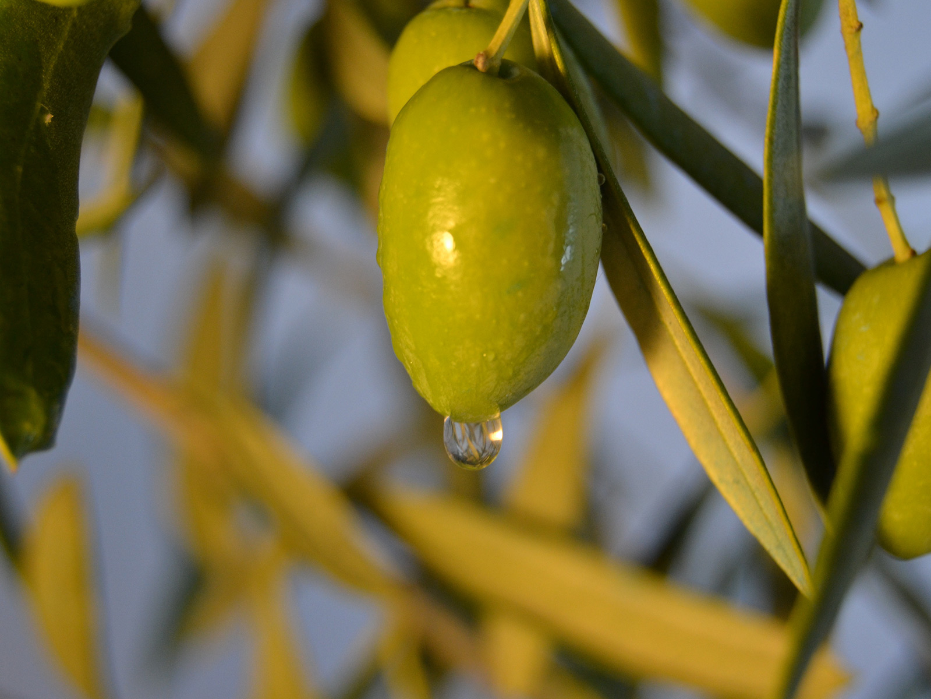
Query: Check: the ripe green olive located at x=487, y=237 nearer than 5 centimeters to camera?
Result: no
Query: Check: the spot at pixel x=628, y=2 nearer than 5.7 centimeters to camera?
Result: no
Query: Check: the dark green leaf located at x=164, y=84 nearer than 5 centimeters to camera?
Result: no
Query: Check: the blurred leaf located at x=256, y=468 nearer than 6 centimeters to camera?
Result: no
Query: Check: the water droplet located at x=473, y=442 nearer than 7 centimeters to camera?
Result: no
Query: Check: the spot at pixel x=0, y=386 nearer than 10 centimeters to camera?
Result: yes
